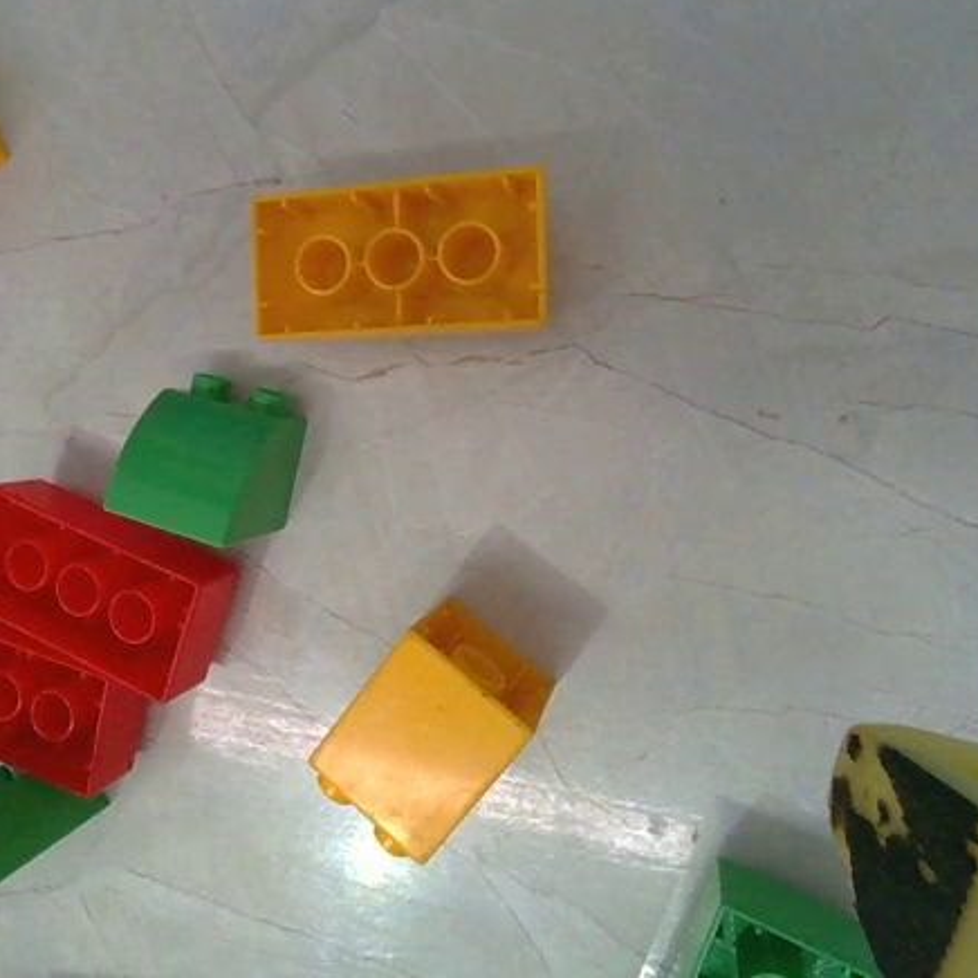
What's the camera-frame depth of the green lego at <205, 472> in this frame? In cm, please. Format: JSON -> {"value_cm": 19.2}
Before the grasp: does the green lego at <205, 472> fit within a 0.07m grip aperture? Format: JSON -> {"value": true}
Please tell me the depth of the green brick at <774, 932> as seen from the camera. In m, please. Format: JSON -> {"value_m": 0.164}
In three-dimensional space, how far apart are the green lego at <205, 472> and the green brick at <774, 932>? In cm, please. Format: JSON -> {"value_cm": 14.4}
